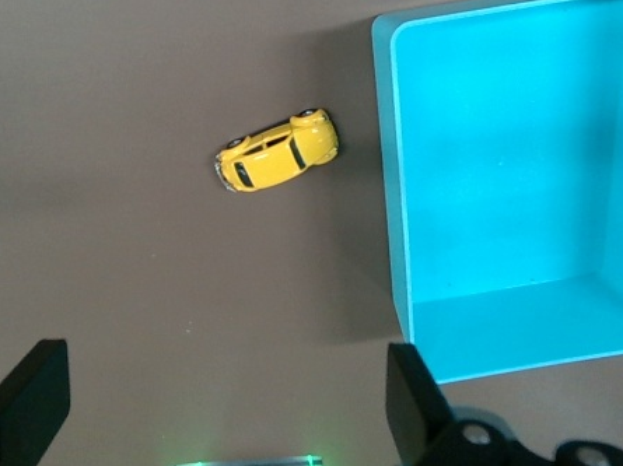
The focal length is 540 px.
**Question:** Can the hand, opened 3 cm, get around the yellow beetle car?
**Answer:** no

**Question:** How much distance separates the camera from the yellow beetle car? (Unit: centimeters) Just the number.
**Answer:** 46.2

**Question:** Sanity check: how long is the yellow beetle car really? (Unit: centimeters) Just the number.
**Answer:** 11.0

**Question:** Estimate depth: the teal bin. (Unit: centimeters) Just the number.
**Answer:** 49.6

